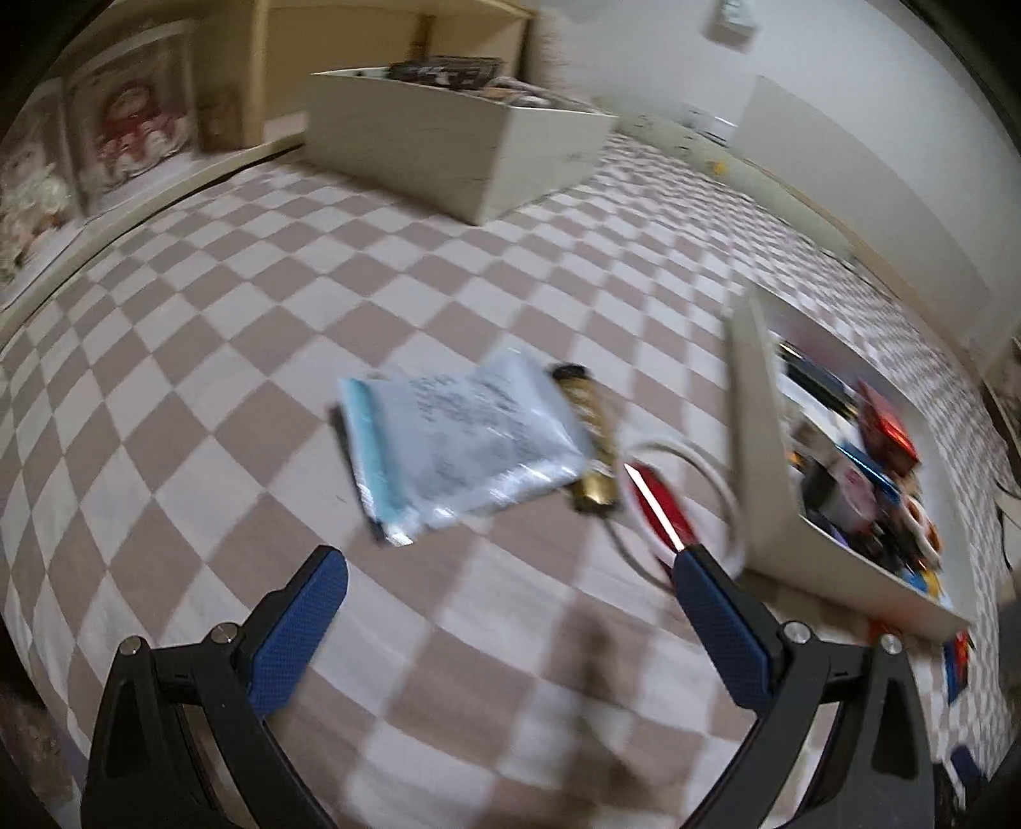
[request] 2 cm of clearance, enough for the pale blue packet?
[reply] No.
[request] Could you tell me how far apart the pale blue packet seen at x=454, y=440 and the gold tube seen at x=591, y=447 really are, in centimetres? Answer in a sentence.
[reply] As the crow flies, the pale blue packet to the gold tube is 6 cm.
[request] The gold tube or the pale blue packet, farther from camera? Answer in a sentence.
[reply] Of the gold tube and the pale blue packet, the one farther from the camera is the gold tube.
